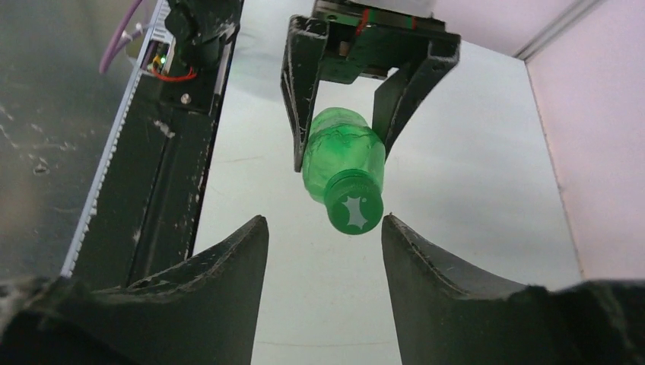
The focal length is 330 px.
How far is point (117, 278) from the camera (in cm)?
38.2
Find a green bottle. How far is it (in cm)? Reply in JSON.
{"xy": [343, 160], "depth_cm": 19.6}
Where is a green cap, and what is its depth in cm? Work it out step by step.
Location: (352, 195)
Edges: (345, 170), (361, 234)
Size in the image = √((361 - 345)² + (234 - 170)²) = 66 px
Physical size ≈ 3.6 cm
Depth = focal length · physical size / size in the image = 330 · 3.6 / 66 = 18.0 cm
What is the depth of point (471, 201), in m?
0.607
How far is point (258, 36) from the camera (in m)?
0.590
